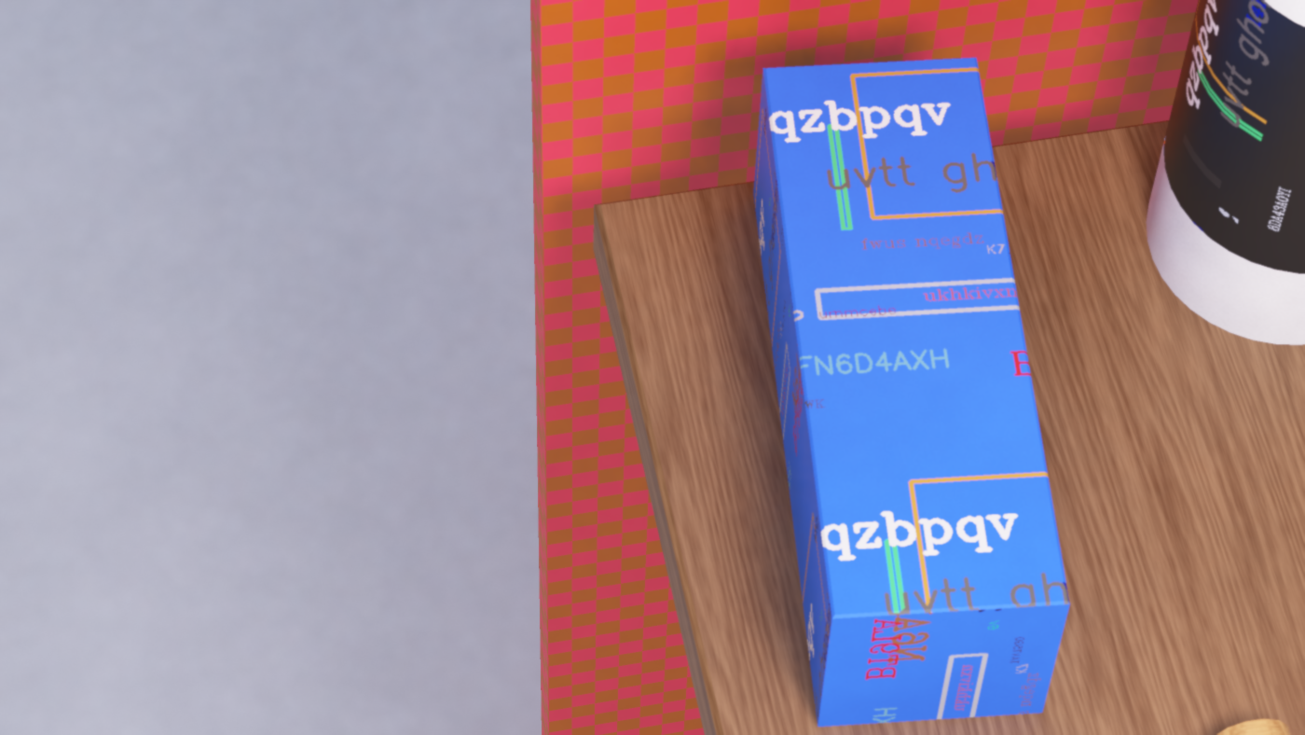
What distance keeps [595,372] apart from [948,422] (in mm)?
317

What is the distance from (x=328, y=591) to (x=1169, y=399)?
37.86 inches

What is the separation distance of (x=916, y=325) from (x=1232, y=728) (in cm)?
15.2

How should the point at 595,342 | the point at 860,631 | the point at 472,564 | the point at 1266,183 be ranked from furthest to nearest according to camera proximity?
1. the point at 472,564
2. the point at 595,342
3. the point at 1266,183
4. the point at 860,631

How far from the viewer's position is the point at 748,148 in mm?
1190

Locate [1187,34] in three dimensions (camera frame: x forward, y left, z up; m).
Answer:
(1.185, -0.189, 0.118)

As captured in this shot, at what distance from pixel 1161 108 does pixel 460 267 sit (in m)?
0.930

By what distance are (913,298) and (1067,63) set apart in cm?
19.9

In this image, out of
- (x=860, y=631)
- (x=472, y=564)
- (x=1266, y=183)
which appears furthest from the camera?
(x=472, y=564)

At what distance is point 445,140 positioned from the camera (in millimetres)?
2152

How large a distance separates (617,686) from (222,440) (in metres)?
0.577

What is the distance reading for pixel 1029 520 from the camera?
97.6 centimetres

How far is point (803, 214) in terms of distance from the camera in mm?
1036

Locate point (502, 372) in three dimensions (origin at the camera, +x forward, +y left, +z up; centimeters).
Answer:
(205.4, 9.2, -0.3)

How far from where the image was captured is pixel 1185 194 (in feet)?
3.508

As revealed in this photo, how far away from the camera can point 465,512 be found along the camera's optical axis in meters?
1.999

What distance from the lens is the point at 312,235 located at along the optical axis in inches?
83.00

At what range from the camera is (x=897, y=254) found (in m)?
1.028

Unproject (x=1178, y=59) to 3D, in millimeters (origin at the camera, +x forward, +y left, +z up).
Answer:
(1196, -188, 110)

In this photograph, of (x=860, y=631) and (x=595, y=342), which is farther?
(x=595, y=342)

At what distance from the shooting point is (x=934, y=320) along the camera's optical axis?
39.95 inches

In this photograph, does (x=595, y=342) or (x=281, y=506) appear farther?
(x=281, y=506)
